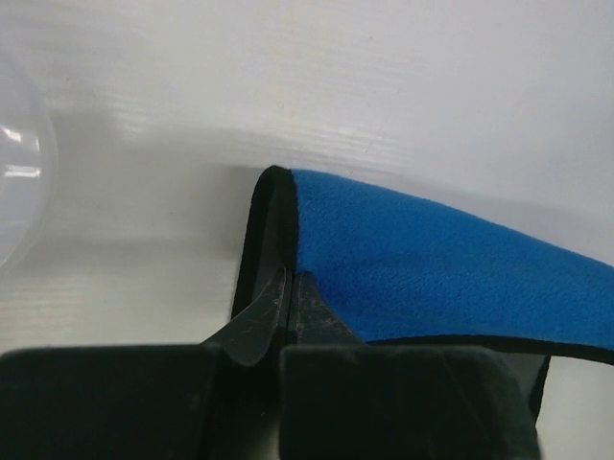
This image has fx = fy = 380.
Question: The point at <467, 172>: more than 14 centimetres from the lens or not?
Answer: Yes.

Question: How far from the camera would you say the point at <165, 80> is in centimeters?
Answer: Approx. 18.0 centimetres.

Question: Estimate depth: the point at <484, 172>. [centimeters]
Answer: Approx. 26.4 centimetres.

